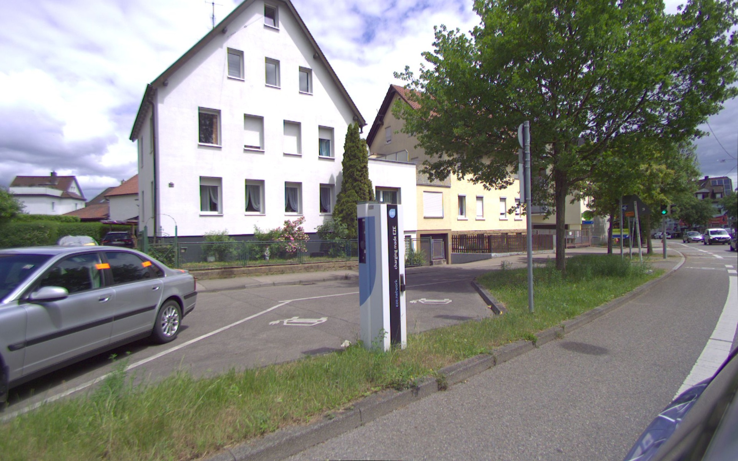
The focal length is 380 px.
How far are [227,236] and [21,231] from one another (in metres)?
16.1

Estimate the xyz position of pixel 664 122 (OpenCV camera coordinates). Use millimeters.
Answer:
(9654, -3208, 12287)

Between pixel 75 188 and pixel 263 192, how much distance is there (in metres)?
62.8

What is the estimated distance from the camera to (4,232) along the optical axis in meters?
22.3

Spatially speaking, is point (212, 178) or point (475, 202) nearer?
point (212, 178)

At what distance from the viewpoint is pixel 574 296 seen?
7.55 meters

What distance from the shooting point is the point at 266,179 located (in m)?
18.1

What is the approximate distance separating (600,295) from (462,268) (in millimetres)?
10061

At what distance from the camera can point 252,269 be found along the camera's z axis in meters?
14.8

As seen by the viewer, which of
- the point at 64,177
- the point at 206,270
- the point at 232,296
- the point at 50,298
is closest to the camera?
the point at 50,298

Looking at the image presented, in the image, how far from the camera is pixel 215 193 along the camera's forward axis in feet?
57.0

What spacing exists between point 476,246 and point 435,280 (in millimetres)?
12425

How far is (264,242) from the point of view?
15187mm

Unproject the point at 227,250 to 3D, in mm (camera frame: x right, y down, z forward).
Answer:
(-5622, 953, 15726)

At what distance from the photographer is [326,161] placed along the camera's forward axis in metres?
20.0

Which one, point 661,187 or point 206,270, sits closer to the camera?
point 206,270

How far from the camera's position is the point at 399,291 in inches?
418

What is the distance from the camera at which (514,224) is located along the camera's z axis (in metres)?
29.8

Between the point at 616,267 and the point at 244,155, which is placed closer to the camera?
the point at 616,267

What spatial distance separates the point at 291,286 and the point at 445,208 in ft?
47.5

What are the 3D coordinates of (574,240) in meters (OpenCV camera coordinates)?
(19.61, 1.31, 35.50)

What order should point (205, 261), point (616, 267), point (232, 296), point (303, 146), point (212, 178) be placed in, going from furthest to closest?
point (303, 146) → point (212, 178) → point (205, 261) → point (616, 267) → point (232, 296)

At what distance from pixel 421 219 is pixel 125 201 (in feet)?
110
